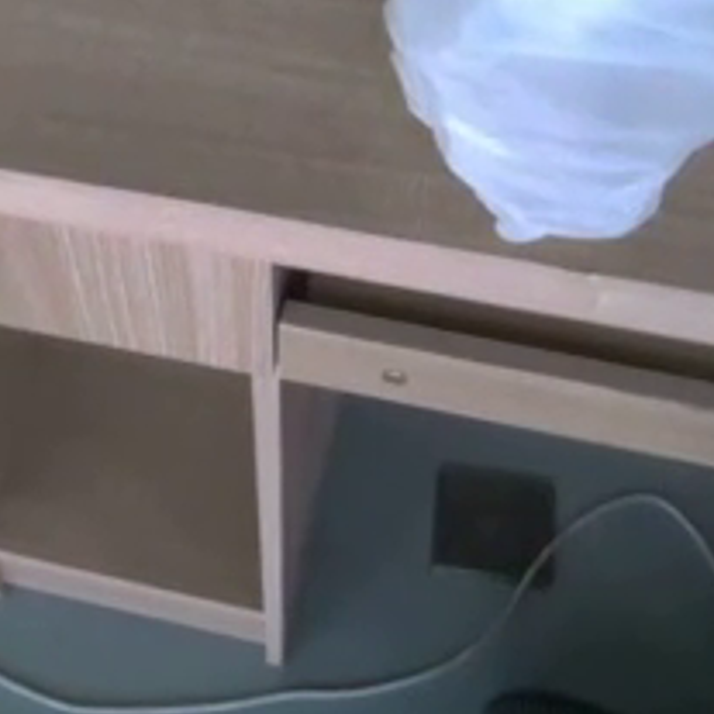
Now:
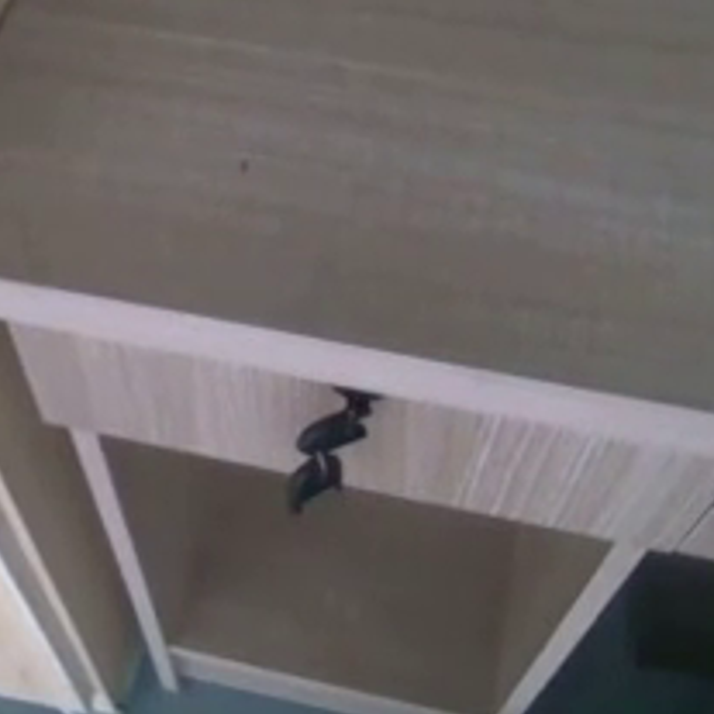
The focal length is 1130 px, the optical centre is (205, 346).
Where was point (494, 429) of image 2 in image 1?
[76, 250]
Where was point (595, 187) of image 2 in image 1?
[133, 23]
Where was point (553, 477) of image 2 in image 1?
[149, 302]
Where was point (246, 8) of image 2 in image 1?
out of view
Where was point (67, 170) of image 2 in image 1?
out of view
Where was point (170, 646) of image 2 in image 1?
out of view
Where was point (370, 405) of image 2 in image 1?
out of view
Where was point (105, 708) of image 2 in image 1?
out of view
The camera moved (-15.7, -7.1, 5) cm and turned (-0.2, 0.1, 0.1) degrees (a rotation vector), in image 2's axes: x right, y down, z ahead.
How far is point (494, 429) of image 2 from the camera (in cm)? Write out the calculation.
In image 1: (76, 250)
Lens distortion: small
Without the rotation = (76, 250) rotated by (0.2, -0.1, -0.1) degrees = (74, 246)
Parallax in x = 74 − 494 = -420 px
Pixels from centre = 74 − 205 = -131 px
Depth = (focal length × move right − pixels from centre × move ahead) ÷ parallax = (1130 × (-15.7) − (-131) × 5) ÷ (-420) = (-17741 − (-655)) ÷ (-420) = -17086 ÷ (-420) = 40.7 cm
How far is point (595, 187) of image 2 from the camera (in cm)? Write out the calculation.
In image 1: (133, 23)
Lens distortion: small
Without the rotation = (133, 23) rotated by (0.2, -0.1, -0.1) degrees = (130, 19)
Parallax in x = 130 − 595 = -465 px
Pixels from centre = 130 − 205 = -75 px
Depth = (focal length × move right − pixels from centre × move ahead) ÷ parallax = (1130 × (-15.7) − (-75) × 5) ÷ (-465) = (-17741 − (-375)) ÷ (-465) = -17366 ÷ (-465) = 37.3 cm
